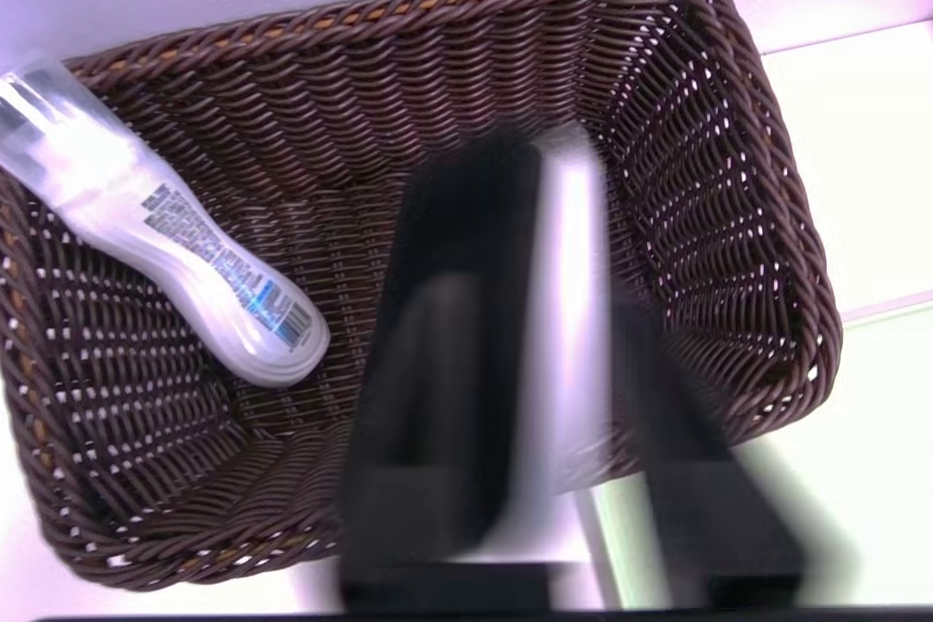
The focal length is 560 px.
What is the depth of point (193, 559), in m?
0.191
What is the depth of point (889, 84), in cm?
33.7
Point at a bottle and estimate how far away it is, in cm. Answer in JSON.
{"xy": [47, 130], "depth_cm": 18.8}
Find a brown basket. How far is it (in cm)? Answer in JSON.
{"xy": [293, 106], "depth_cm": 24.7}
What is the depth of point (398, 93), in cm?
25.6
